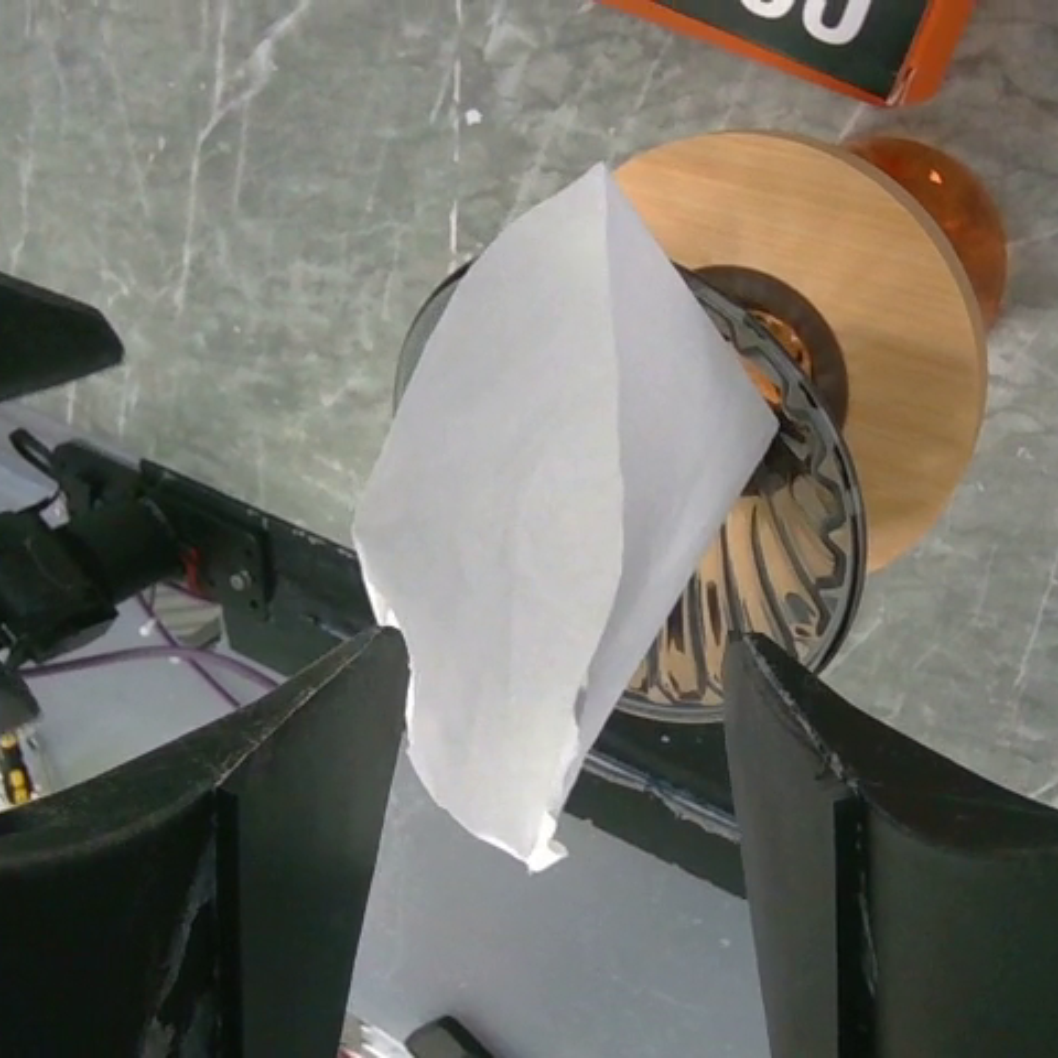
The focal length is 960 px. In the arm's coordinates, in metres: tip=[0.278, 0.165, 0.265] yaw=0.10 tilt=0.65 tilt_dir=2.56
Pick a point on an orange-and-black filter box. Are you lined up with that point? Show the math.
Orange-and-black filter box: pixel (867, 45)
Where the gripper would land if lowered vertically: (564, 644)
Error right in the picture ≈ -0.023 m, after correcting for the viewing angle (in raw pixels, the point is right of the landing spot)
Error up in the picture ≈ 0.081 m
Picture right, in the arm's axes = (cos(yaw), sin(yaw)) = (cos(0.10), sin(0.10)) = (0.995, 0.100)
Picture up, in the arm's axes = (-sin(yaw), cos(yaw)) = (-0.100, 0.995)
Move = error right × picture right + error up × picture up = -0.023 × (0.995, 0.100) + 0.081 × (-0.100, 0.995) = (-0.031, 0.078) m
New position = tip + move = (0.278, 0.165) + (-0.031, 0.078) = (0.247, 0.243) m
Length of the move = √((-0.031)² + 0.078²) = 0.084 m
Lined up (within 0.02 m)? 0.084 ≥ 0.02, so no
